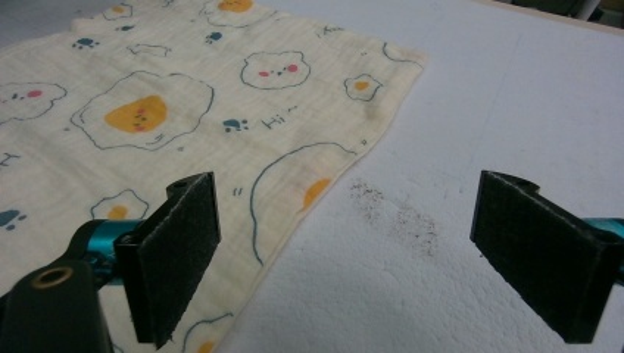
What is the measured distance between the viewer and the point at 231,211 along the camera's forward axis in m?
0.161

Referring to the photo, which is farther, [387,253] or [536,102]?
[536,102]

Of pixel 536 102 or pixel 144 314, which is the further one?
pixel 536 102

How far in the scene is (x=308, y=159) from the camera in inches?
7.24

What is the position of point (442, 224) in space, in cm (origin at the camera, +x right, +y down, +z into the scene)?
(6.4, 2.4, 15.8)

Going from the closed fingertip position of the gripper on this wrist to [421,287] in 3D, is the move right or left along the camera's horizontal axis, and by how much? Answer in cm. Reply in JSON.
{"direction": "right", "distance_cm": 3.8}

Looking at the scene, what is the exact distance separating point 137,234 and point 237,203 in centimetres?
9.8

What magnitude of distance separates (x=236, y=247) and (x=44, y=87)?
198mm

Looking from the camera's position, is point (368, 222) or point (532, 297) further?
point (368, 222)

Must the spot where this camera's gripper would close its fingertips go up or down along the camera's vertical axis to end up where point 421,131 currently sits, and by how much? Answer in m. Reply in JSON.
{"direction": "up", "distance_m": 0.034}

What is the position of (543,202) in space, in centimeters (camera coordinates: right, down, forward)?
(5.4, 0.6, 7.3)

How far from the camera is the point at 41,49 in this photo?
0.854 feet

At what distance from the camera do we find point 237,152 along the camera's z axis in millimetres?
187

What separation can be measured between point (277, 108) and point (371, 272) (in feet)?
0.407

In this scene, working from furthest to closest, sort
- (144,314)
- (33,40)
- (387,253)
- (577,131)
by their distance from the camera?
1. (33,40)
2. (577,131)
3. (387,253)
4. (144,314)

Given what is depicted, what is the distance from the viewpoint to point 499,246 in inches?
3.40

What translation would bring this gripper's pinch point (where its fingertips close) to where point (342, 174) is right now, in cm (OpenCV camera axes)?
(0.8, -0.7, 6.5)

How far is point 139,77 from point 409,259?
22.4 cm

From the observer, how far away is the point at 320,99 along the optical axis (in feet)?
0.723

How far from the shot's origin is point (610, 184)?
0.176 meters

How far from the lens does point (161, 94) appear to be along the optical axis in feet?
0.726

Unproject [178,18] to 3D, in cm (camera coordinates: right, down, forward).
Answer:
(-12.4, -14.8, 29.8)

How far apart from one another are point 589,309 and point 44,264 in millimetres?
188

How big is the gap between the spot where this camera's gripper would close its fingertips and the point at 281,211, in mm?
55

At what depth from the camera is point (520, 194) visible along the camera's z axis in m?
0.078

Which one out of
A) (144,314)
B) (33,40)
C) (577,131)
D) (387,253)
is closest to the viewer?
(144,314)

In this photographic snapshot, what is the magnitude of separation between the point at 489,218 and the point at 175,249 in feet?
0.275
